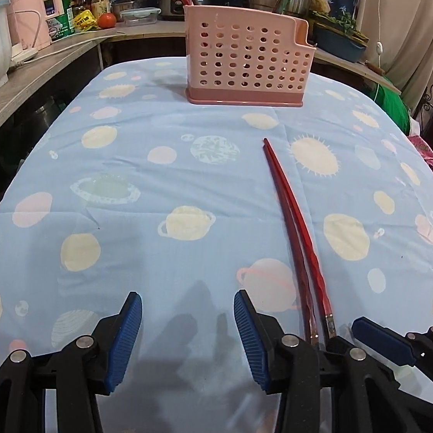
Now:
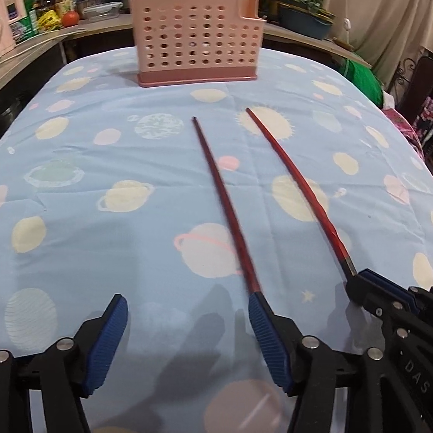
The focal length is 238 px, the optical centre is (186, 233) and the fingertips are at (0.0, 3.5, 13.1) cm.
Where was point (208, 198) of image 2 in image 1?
[267, 233]
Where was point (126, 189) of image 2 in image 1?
[187, 216]
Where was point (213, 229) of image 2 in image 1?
[274, 265]
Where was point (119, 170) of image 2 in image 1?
[177, 193]
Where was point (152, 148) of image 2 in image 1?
[210, 174]
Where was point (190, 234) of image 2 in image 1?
[252, 269]
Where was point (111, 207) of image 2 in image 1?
[173, 233]
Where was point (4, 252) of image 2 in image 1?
[50, 267]
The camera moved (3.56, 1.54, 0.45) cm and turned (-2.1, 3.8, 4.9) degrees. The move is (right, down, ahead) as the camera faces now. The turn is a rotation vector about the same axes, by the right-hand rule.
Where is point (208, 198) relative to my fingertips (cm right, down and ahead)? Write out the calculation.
In image 1: (267, 233)
Lens distortion: too large to triangulate
Depth by eye ≈ 18.4 cm
Right of the camera = (x - centre x) * depth / focal length = (208 - 186) * 18.4 / 238 = 1.7 cm
Down from the camera = (y - centre y) * depth / focal length = (198 - 233) * 18.4 / 238 = -2.7 cm
From the fingertips = (right, down, depth) - fingertips = (1.7, -2.7, 18.4) - (0.0, 3.5, 13.1) = (1.7, -6.2, 5.3) cm
Between the fingers? no
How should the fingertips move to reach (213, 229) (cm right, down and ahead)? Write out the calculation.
In image 1: (274, 265)
Lens distortion: too large to triangulate
Depth by eye ≈ 17.0 cm
Right of the camera = (x - centre x) * depth / focal length = (213 - 186) * 17.0 / 238 = 1.9 cm
Down from the camera = (y - centre y) * depth / focal length = (229 - 233) * 17.0 / 238 = -0.3 cm
From the fingertips = (right, down, depth) - fingertips = (1.9, -0.3, 17.0) - (0.0, 3.5, 13.1) = (1.9, -3.8, 3.9) cm
Between the fingers? no
